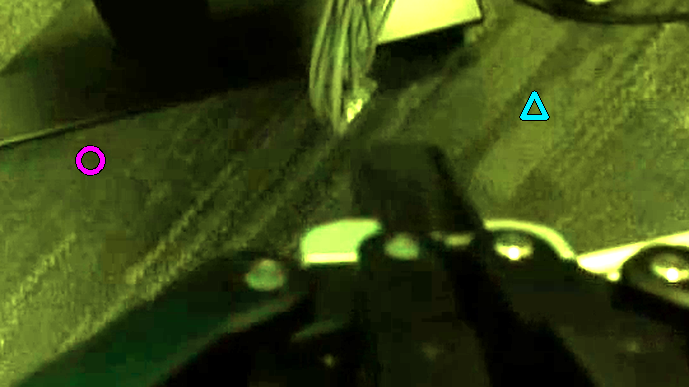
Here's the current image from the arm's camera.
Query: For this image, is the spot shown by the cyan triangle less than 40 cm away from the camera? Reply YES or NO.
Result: NO.
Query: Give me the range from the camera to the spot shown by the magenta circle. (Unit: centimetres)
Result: 99.0 cm.
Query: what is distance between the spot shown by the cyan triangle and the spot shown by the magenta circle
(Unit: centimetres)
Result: 48.3 cm.
